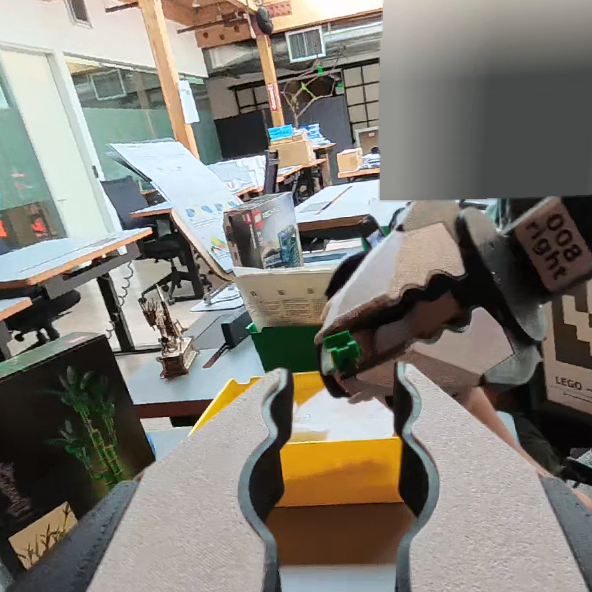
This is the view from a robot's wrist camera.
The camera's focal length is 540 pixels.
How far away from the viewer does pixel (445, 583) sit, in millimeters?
66 millimeters
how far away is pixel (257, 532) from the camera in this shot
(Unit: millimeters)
79 millimeters
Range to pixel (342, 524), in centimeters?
60.7 centimeters
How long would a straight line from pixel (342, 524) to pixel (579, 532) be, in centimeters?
58.9 centimeters
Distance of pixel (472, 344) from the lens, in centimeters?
20.3 centimeters
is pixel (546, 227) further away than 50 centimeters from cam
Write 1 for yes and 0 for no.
0
